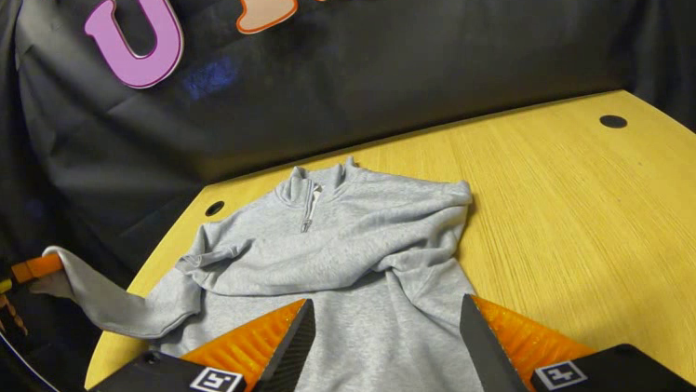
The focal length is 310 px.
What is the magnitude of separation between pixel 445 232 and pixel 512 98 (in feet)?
1.337

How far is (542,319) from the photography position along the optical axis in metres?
0.207

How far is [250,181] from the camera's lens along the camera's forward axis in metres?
0.726

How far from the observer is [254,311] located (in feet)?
1.160

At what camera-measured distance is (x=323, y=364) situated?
0.245 meters

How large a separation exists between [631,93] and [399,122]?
0.597 meters

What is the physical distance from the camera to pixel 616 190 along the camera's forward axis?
0.885ft

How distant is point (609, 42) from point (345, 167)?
667 mm

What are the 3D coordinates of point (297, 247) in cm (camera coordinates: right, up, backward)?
(-7.6, -8.6, -43.2)

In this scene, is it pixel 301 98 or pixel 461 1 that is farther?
pixel 301 98

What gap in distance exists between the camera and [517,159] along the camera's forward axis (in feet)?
1.350

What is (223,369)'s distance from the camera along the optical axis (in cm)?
8.4

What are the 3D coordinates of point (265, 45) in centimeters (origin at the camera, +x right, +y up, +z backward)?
(-17.4, 33.4, -51.1)

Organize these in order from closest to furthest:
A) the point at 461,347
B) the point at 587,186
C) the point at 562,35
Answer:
1. the point at 461,347
2. the point at 587,186
3. the point at 562,35

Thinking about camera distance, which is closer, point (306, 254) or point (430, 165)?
point (306, 254)

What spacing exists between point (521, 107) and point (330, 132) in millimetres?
424

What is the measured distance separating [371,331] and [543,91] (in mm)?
598

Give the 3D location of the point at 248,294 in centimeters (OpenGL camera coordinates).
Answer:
(-13.9, -15.4, -37.7)

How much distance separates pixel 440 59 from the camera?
495mm

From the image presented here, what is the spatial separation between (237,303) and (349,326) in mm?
182

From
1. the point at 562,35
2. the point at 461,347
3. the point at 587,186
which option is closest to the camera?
the point at 461,347

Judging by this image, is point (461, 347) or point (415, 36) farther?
point (415, 36)

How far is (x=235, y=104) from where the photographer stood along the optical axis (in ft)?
1.994
